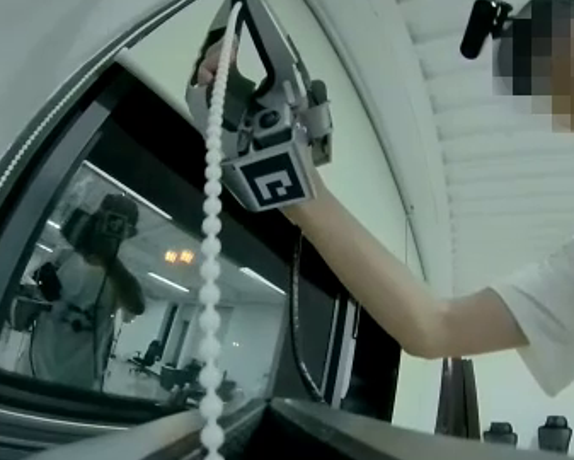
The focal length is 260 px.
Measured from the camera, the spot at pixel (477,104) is 124.5 cm away.
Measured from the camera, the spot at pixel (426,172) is 145.0 cm away.
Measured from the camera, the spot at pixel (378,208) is 111.5 cm away.
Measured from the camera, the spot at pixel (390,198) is 134.6 cm away.
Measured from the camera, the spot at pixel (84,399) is 20.0 cm away.
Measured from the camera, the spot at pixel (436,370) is 218.2 cm away.
